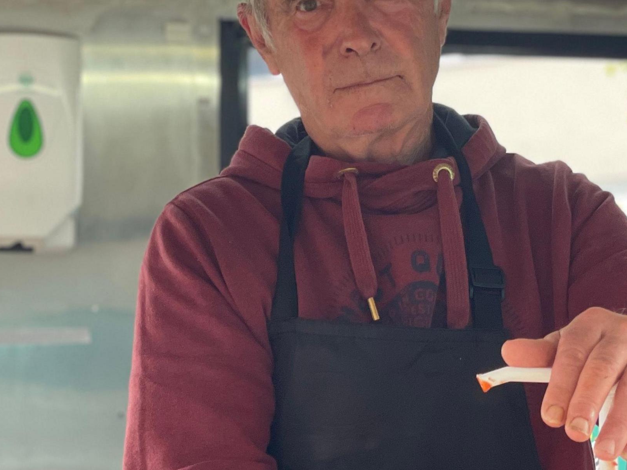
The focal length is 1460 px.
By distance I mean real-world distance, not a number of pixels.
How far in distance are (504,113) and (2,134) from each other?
26.5ft

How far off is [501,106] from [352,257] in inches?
377

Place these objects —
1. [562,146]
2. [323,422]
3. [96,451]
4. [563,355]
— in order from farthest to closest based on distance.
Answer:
1. [562,146]
2. [96,451]
3. [323,422]
4. [563,355]

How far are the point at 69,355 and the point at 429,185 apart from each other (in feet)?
6.05

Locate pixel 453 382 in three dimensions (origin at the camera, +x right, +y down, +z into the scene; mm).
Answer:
(158, 166, 1631)

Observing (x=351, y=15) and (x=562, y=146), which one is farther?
(x=562, y=146)

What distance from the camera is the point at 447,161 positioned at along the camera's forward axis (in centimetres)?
174

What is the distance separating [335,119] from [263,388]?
34cm

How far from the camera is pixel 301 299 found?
166 centimetres

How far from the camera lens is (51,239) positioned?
332 cm

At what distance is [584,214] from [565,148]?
943 centimetres

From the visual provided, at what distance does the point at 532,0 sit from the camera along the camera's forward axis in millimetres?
3636

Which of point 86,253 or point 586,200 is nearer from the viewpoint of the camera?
point 586,200

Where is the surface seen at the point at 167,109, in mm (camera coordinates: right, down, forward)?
(-343, -295, 3478)

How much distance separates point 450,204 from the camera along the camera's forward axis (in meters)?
1.70

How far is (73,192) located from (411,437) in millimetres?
1835

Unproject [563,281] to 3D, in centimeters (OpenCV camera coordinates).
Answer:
(30, 6, 172)

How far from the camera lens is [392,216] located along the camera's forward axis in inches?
67.9

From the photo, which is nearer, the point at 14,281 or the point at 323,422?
the point at 323,422

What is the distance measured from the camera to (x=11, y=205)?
3.25 m

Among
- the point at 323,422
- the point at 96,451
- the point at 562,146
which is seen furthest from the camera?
the point at 562,146

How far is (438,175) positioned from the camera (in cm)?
172

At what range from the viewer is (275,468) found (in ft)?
5.12
